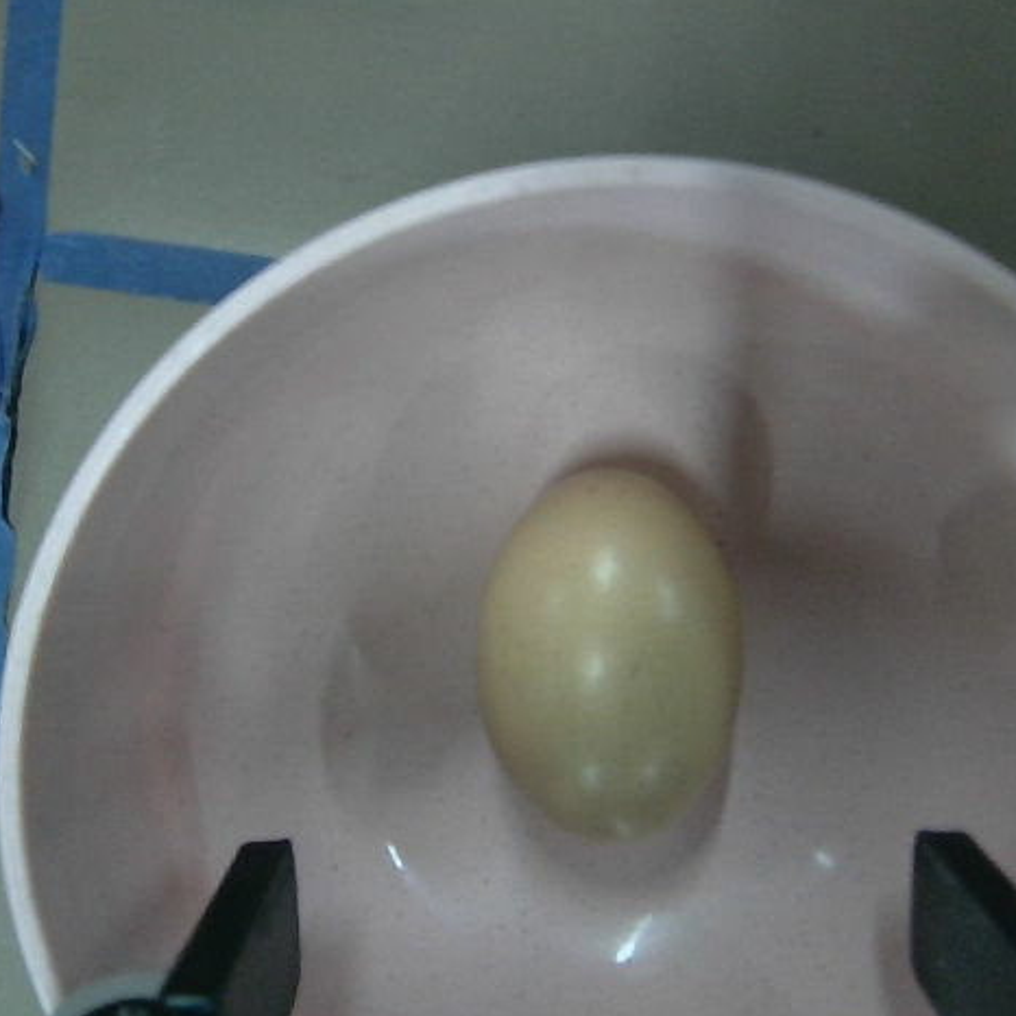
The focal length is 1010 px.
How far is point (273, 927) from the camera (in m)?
0.133
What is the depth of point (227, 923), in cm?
12.2
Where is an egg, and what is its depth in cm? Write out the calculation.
Pixel: (611, 650)
Endpoints: (609, 467), (609, 840)
Apparent size = 840 - 467 = 373 px
True size ≈ 5.8 cm
Distance from the camera = focal length × true size / apparent size = 1010 × 5.8 / 373 = 15.7 cm
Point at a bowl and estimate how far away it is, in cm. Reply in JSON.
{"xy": [99, 609], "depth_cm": 12.8}
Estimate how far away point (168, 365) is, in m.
0.114
